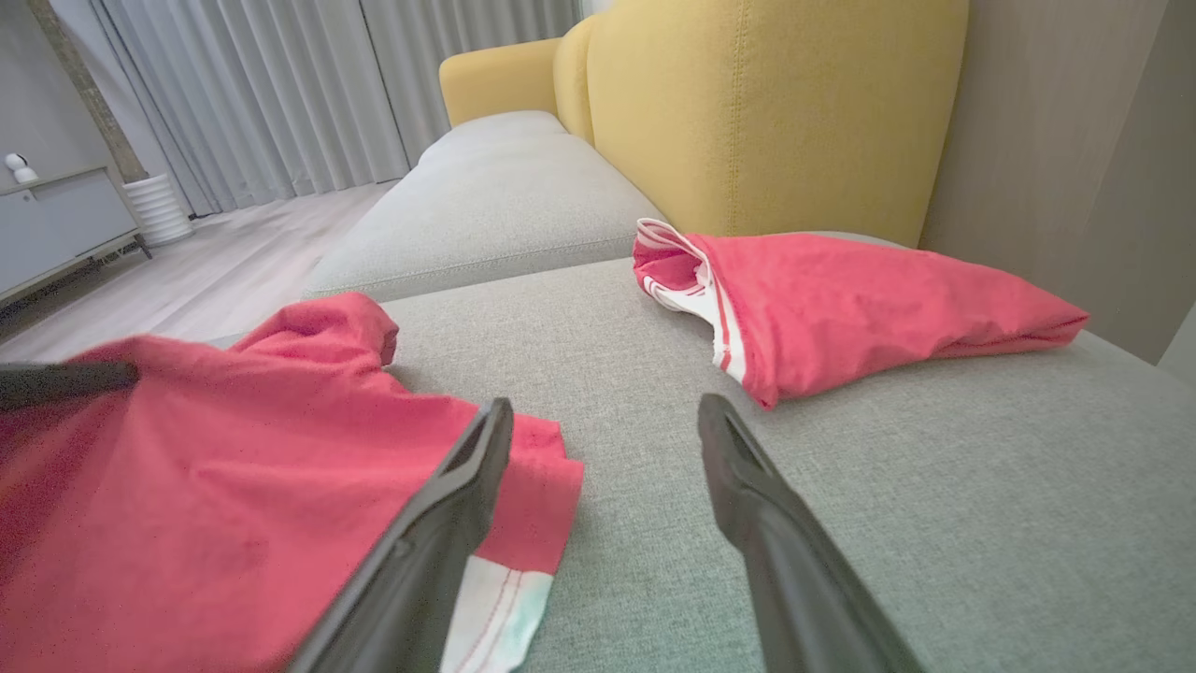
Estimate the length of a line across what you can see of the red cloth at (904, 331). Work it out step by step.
Physical size ≈ 21.3 cm
Endpoints: (686, 312), (1063, 345)
Size in the image = √((1063 − 686)² + (345 − 312)²) = 378 px
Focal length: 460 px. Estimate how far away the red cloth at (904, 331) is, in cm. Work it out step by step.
Depth = focal length × physical size ÷ size in the image = 460 × 21.3 ÷ 378 = 25.9 cm
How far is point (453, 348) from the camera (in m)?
0.317
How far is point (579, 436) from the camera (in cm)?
23.1
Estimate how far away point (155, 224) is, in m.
2.689
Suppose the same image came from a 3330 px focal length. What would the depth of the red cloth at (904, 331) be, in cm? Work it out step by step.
Depth = focal length × physical size ÷ size in the image = 3330 × 21.3 ÷ 378 = 187.6 cm
